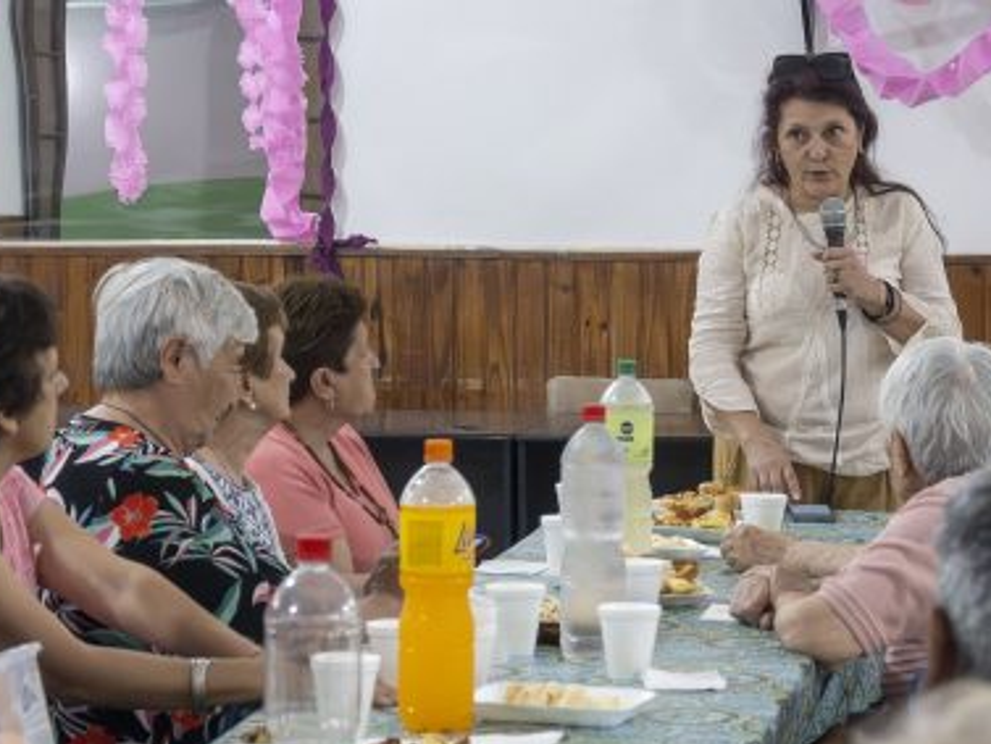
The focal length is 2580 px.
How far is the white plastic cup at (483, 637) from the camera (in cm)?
334.8
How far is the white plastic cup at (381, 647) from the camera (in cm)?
327.3
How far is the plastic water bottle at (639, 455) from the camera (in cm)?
502.1
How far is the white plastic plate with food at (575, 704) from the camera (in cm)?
321.7
